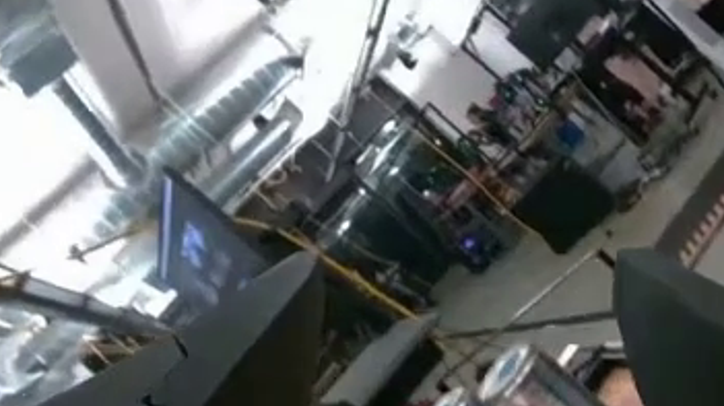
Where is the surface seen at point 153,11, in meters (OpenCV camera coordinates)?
(-1.158, -1.079, 3.772)

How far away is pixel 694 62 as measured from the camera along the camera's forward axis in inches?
189.95

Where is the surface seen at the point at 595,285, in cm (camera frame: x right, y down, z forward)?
(136.1, 47.8, 382.2)

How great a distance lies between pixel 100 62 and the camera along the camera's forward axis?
3821mm

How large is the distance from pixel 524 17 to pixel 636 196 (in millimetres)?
1479

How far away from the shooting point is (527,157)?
4989 mm

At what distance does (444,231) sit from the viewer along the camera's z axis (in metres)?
5.212

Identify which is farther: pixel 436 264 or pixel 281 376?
pixel 436 264

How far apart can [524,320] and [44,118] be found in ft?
10.325

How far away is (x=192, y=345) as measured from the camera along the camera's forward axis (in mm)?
74

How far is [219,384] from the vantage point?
0.218 ft

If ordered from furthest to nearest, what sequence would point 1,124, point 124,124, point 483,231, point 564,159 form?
point 483,231 > point 564,159 > point 124,124 > point 1,124

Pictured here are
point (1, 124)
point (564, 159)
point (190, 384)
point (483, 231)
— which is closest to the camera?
point (190, 384)

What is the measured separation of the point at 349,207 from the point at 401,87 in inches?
39.99

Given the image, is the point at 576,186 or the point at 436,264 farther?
the point at 436,264

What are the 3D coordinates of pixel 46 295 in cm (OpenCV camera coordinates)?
(-178.5, 52.1, 398.6)

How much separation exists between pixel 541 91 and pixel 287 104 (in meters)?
1.906

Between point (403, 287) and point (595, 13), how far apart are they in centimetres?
252.9

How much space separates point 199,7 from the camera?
4011 millimetres

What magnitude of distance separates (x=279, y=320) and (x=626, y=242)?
4.237 metres

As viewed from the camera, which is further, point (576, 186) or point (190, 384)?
point (576, 186)

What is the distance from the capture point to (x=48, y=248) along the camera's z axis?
13.907 ft

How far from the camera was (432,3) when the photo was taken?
4879mm
